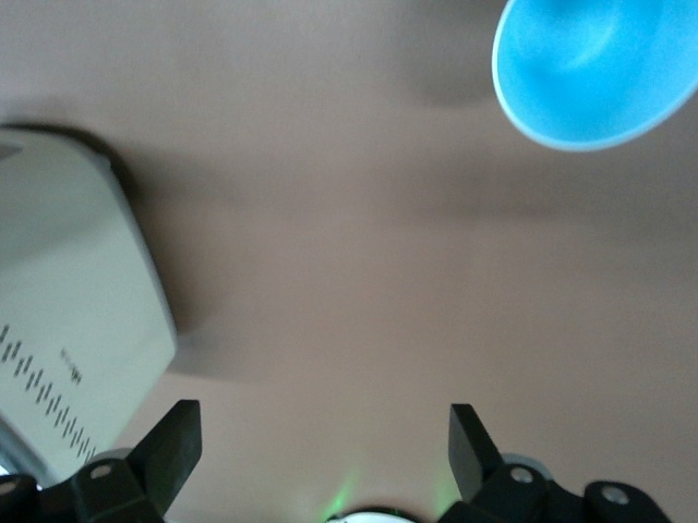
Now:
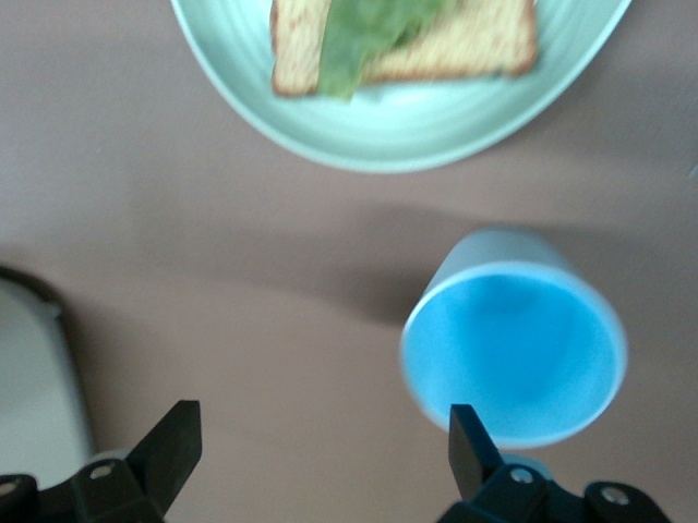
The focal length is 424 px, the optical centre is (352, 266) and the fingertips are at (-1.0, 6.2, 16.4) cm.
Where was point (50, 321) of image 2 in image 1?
[106, 169]
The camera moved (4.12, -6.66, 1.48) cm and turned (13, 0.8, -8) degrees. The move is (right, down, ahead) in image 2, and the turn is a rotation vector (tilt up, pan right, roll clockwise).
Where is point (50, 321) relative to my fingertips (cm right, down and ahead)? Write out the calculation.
Same point in image 1: (106, 169)
Lens distortion: small
With the camera's turn undone = (106, 169) rotated by (-13, -0.8, 8) degrees = (115, 234)
Disparity in y = 234 − 321 = -87 px
Pixels from centre = 234 − 266 = -32 px
Depth = (focal length × move down − pixels from centre × move ahead) / disparity = (424 × (-6.66) − (-32) × 1.48) / (-87) = (-2823.84 − (-47.36)) / (-87) = -2776.48 / (-87) = 31.9 cm
Right of the camera ≈ -23.0 cm
Down from the camera ≈ 4.2 cm
Offset = (right, down, depth) − fingertips = (-23.0, 4.2, 31.9) − (-1.0, 6.2, 16.4) = (-22.0, -2.0, 15.5) cm
Between the fingers? no
